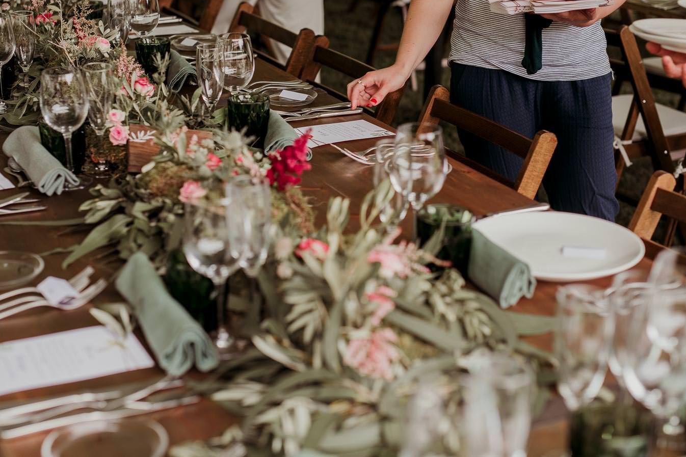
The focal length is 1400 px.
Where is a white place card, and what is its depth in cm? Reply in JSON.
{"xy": [58, 359], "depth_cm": 174.7}
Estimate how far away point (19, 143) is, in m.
2.417
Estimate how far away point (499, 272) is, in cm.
189.1
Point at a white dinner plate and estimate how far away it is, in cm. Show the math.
Location: (560, 234)
Endpoints: (474, 227), (642, 255)
Size in pixels = √((642 − 474)² + (255 − 227)²) = 170 px
Physical size ≈ 25.4 cm
Distance from the camera = focal length × physical size ÷ size in pixels = 1400 × 25.4 ÷ 170 = 209.2 cm
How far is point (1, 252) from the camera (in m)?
2.020
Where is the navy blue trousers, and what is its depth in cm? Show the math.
Location: (550, 114)
Endpoints: (452, 63), (615, 183)
Size in pixels = √((615 − 452)² + (183 − 63)²) = 202 px
Physical size ≈ 40.7 cm
Distance from the camera = focal length × physical size ÷ size in pixels = 1400 × 40.7 ÷ 202 = 282.1 cm
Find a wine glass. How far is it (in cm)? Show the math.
Location: (212, 262)
Endpoints: (202, 206), (228, 356)
Size in pixels = √((228 − 202)² + (356 − 206)²) = 152 px
Physical size ≈ 18.8 cm
Distance from the camera = focal length × physical size ÷ size in pixels = 1400 × 18.8 ÷ 152 = 173.2 cm
